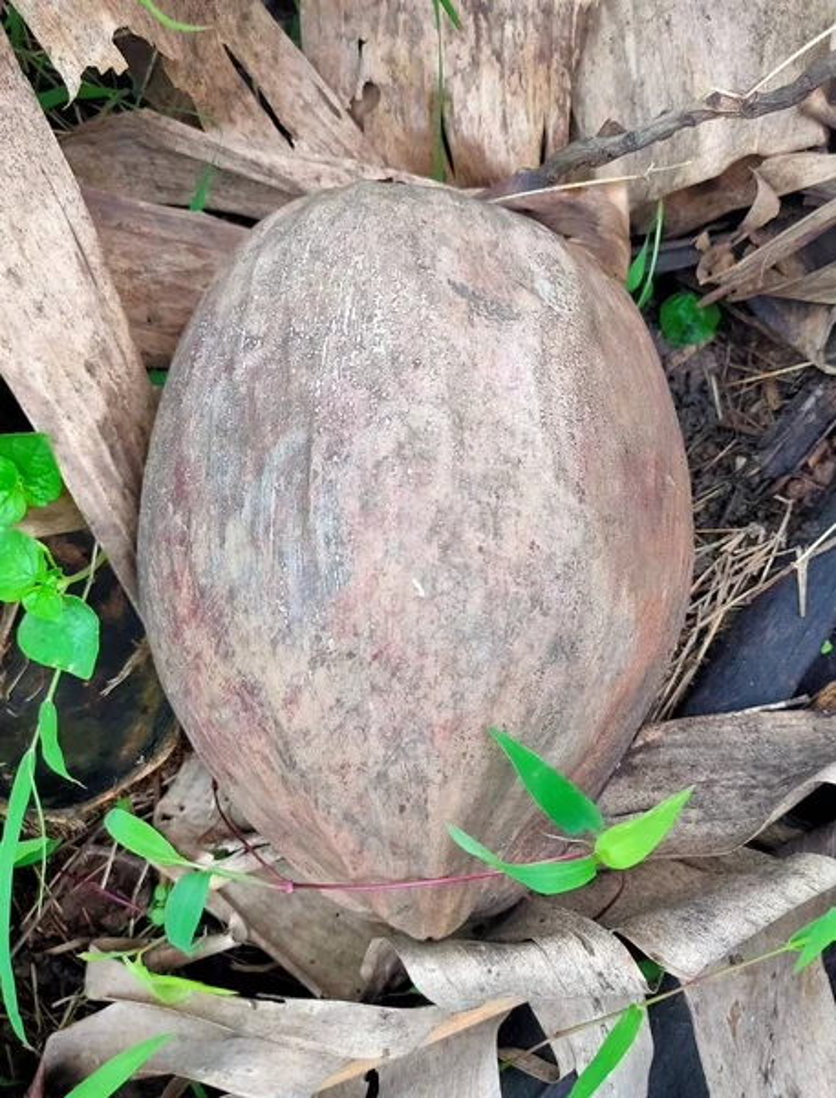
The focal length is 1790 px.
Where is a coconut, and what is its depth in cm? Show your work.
Position in the image: (414, 535)
Edge pixels: (397, 925), (425, 189)
Apparent span = sqrt((425 - 397)^2 + (925 - 189)^2) = 737 px
Actual span: about 24.5 cm
Distance = focal length * actual span / apparent span = 1790 * 24.5 / 737 = 59.5 cm
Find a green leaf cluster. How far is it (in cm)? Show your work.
Position in the image: (571, 824)
Edge pixels: (449, 824), (661, 840)
Apparent span = sqrt((661 - 449)^2 + (840 - 824)^2) = 213 px
Actual span: about 6.8 cm
Distance = focal length * actual span / apparent span = 1790 * 6.8 / 213 = 57.1 cm
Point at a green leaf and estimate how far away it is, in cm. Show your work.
Position in the image: (531, 870)
Edge pixels: (450, 837), (588, 882)
Apparent span = sqrt((588 - 450)^2 + (882 - 837)^2) = 145 px
Actual span: about 4.6 cm
Distance = focal length * actual span / apparent span = 1790 * 4.6 / 145 = 56.8 cm
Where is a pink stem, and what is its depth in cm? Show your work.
Position in the image: (366, 884)
Edge pixels: (224, 822), (582, 855)
Apparent span = sqrt((582 - 224)^2 + (855 - 822)^2) = 360 px
Actual span: about 12.8 cm
Distance = focal length * actual span / apparent span = 1790 * 12.8 / 360 = 63.6 cm
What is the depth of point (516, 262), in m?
0.619
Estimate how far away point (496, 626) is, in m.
0.580
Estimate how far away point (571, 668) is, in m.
0.598
